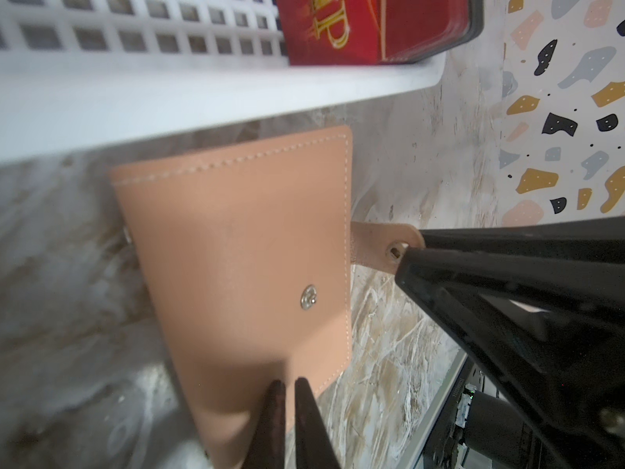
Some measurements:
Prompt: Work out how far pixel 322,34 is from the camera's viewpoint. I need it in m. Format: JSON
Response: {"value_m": 0.098}

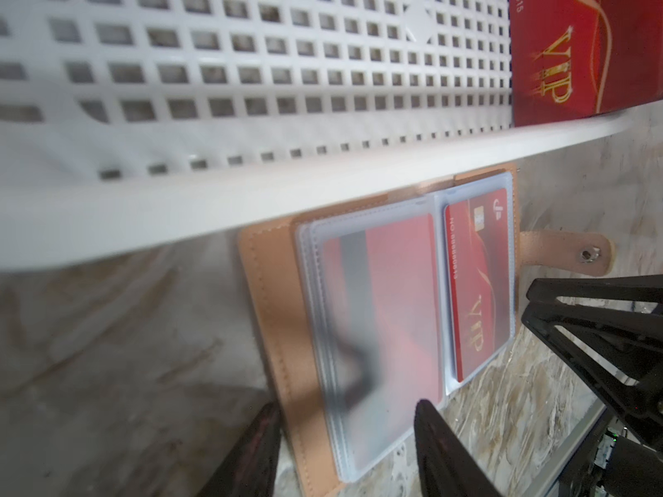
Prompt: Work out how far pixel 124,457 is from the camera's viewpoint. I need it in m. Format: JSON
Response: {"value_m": 0.075}

